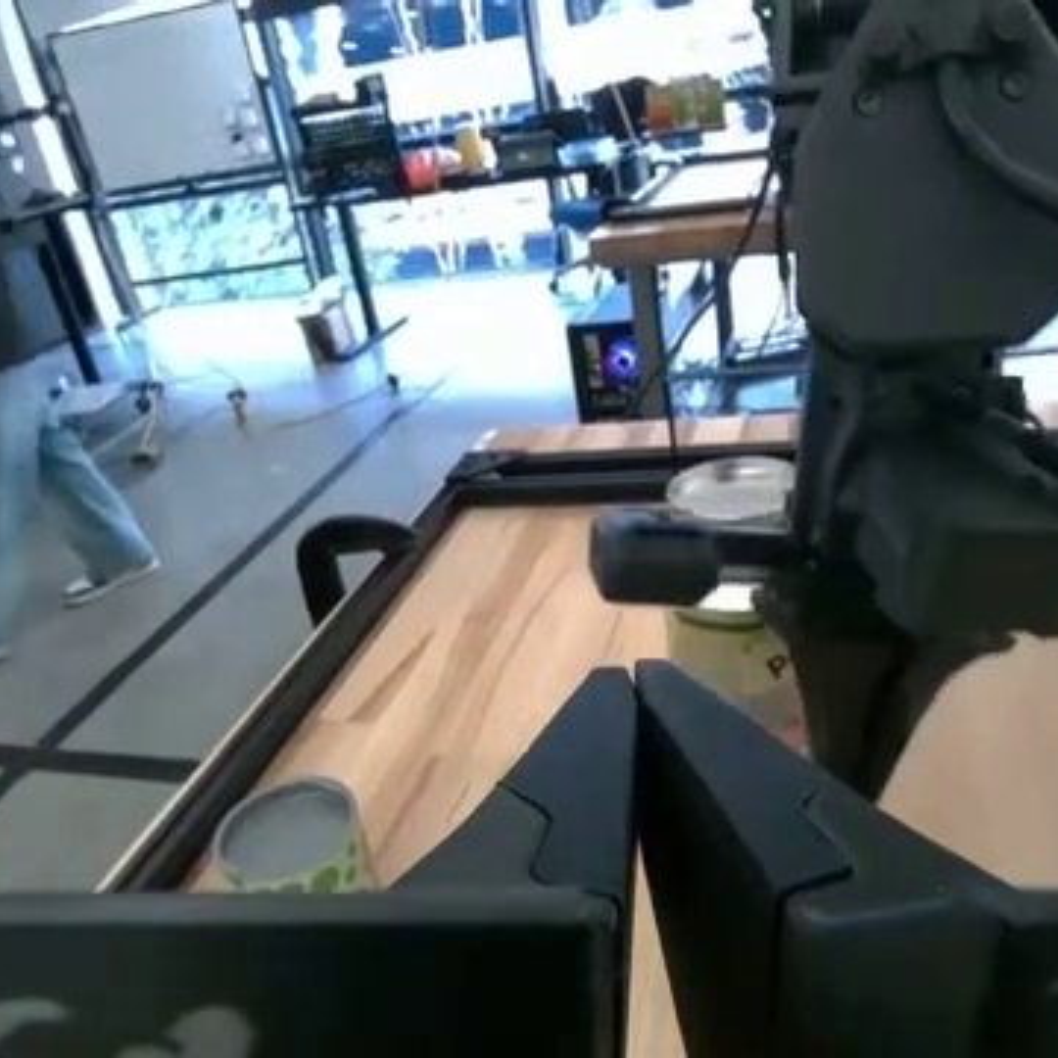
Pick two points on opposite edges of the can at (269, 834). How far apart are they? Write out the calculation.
Physical size ≈ 6.6 cm
Edges: (216, 834), (362, 834)
Size in pixels = 362 - 216 = 146 px
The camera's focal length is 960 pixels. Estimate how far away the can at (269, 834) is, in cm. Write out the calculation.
Depth = focal length × physical size / size in pixels = 960 × 6.6 / 146 = 43.4 cm
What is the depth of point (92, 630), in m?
2.45
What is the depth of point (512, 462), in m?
0.87
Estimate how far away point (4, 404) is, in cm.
210.2
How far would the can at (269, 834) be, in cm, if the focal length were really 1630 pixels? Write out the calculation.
Depth = focal length × physical size / size in pixels = 1630 × 6.6 / 146 = 73.7 cm
